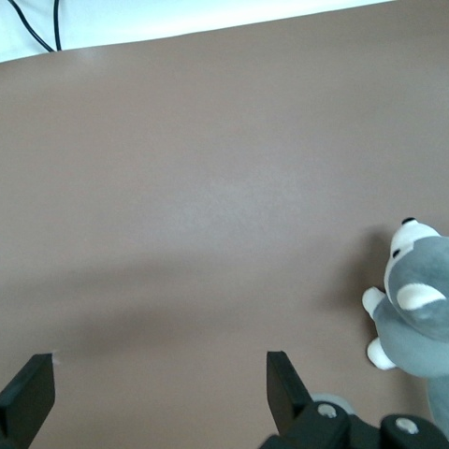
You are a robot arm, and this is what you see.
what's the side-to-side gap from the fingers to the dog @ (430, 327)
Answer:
right by 27.2cm
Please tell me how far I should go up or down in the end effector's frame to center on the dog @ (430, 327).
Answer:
down by 7.2cm
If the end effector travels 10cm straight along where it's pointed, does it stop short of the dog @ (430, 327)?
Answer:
yes
